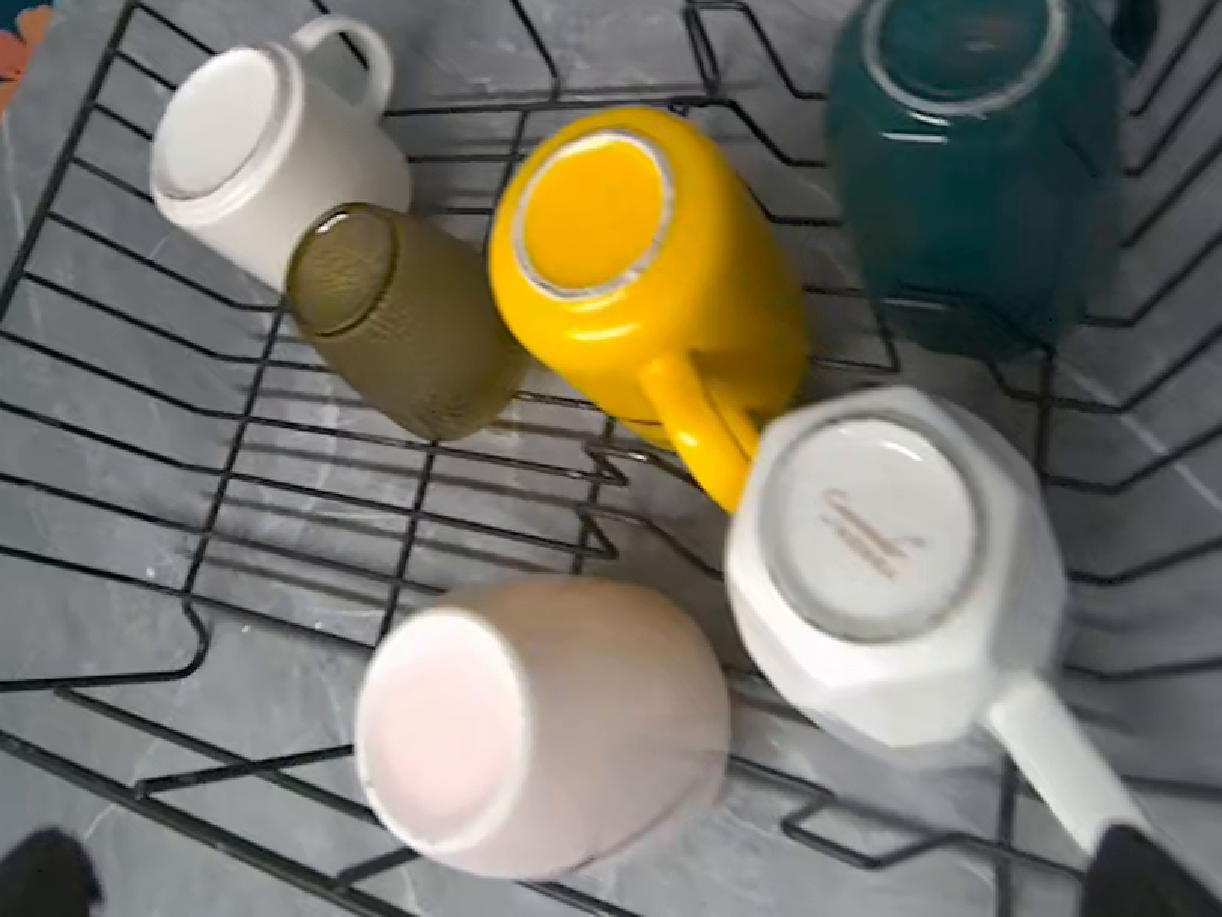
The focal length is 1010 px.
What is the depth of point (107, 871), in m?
0.43
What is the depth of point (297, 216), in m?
0.42
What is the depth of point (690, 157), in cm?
28.5
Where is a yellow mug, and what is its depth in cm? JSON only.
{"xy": [643, 277], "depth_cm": 27.4}
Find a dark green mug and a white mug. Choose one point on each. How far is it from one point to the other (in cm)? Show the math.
Dark green mug: at (994, 39), depth ≈ 23.9 cm
White mug: at (271, 152), depth ≈ 39.9 cm
Gap in the image plane ≈ 21.4 cm
Depth gap = 39.9 − 23.9 = 16.0 cm
Distance = √(gap in the image plane² + depth gap²) = √(21.4² + 16.0²) = 26.7 cm
